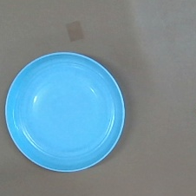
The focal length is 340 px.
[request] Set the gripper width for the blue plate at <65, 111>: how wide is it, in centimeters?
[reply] 19.7 cm.
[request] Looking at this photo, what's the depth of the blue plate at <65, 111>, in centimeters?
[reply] 57.4 cm.
